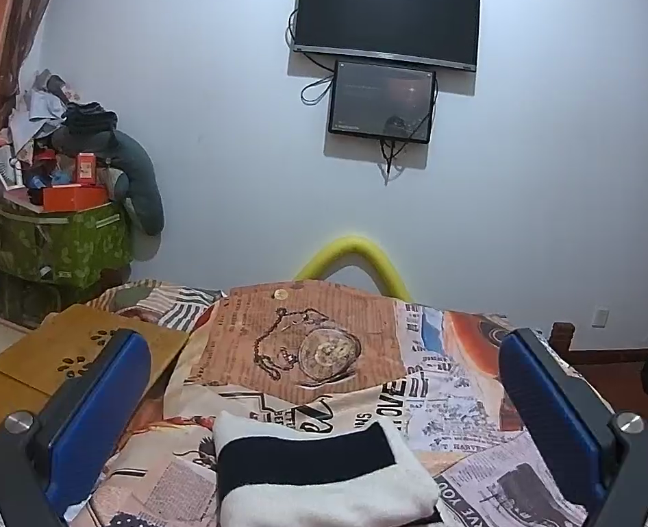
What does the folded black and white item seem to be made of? It seems to be made of soft fabric.
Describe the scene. A bed with a newspaper-print cover stands in front of a pale wall, with a folded black and white cloth on top. A screen and a dark box with cables hang on the wall, and a pile of clothes and other items sits on a green patterned container at the left. Two blue gripper fingers reach in from the lower corners.
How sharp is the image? It is somewhat soft, with fine details smeared and small print hard to read.
Guess how far the spot at (568, 243) is from the lens. [centimeters] approx. 167 centimetres
